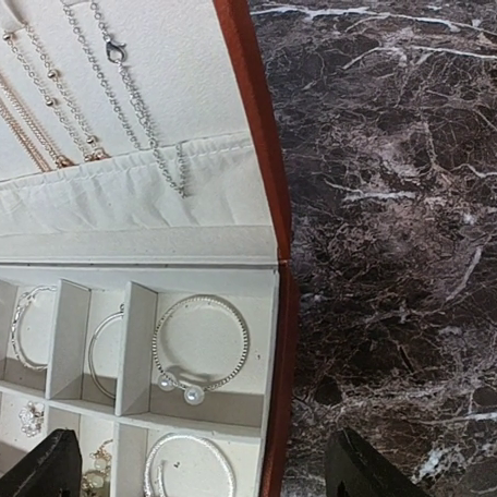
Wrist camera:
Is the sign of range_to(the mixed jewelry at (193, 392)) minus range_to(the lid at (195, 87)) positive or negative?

Positive.

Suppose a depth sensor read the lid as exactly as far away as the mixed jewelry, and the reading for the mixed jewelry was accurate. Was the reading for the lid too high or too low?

Too high.

